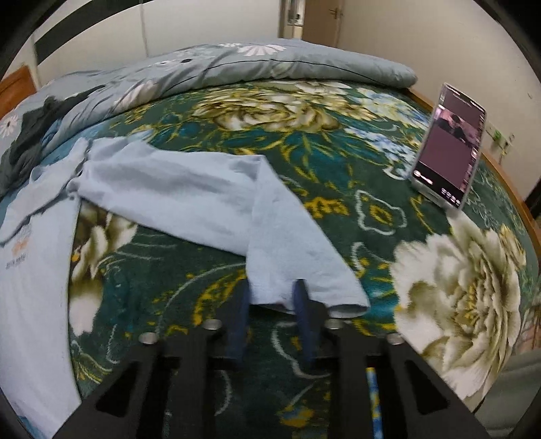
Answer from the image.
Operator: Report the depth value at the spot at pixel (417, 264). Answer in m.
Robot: 0.137 m or so.
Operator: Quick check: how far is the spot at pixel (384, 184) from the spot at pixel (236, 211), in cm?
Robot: 15.1 cm or so.
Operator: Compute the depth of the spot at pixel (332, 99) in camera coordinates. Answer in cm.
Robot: About 31.1 cm from the camera.
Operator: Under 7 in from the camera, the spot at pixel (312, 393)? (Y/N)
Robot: Y
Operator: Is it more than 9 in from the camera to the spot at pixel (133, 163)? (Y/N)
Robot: N
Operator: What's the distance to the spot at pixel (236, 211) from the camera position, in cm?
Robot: 15.2 cm.
